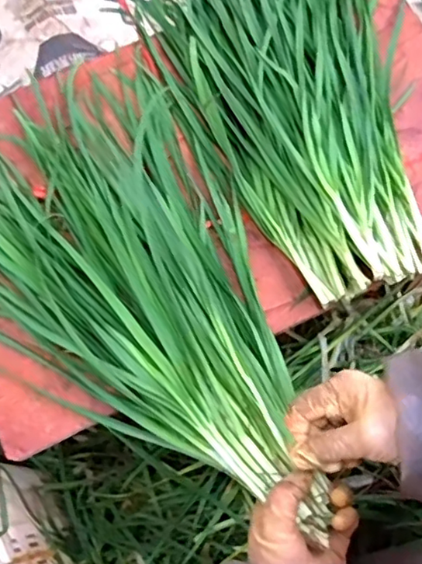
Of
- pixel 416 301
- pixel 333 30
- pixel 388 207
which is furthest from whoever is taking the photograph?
pixel 416 301

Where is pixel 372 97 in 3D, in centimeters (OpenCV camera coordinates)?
(17.0, -18.8, 60.3)

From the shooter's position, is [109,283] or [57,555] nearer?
[109,283]

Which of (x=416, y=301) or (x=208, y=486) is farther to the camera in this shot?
(x=416, y=301)

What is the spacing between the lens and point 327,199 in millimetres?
524

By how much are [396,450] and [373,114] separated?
0.356 meters

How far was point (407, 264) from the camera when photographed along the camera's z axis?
0.534 meters

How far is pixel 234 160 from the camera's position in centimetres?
60.0

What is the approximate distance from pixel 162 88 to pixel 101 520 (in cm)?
51.8

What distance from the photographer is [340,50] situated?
24.22 inches

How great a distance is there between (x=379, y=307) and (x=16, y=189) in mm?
480

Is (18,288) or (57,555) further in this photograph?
(57,555)

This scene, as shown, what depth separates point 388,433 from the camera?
1.281 ft

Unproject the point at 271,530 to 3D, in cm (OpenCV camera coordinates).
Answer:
(4.7, 19.1, 41.7)

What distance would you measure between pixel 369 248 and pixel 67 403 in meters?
0.314

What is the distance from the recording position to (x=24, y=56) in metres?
1.027

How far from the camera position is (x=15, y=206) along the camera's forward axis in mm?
603

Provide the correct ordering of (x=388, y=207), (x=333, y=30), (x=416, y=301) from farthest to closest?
1. (x=416, y=301)
2. (x=333, y=30)
3. (x=388, y=207)

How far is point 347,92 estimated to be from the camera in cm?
58.2

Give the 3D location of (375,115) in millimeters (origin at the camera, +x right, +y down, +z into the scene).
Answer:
(172, -168, 596)

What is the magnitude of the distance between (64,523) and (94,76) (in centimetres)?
53.6

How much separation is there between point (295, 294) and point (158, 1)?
1.284ft

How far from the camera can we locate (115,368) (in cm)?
50.8
